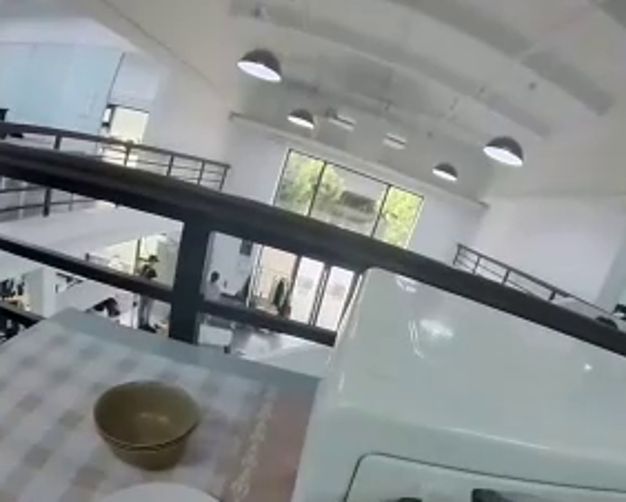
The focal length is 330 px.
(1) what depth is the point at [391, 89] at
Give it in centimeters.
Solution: Approximately 519.8 cm.
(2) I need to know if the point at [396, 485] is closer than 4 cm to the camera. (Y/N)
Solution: N.
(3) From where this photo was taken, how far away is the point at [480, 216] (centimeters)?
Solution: Approximately 612.9 cm.
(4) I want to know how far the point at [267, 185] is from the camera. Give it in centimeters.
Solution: Approximately 707.9 cm.
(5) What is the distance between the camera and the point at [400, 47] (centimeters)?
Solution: Approximately 428.5 cm.
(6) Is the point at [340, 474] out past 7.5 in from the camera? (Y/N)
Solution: N.
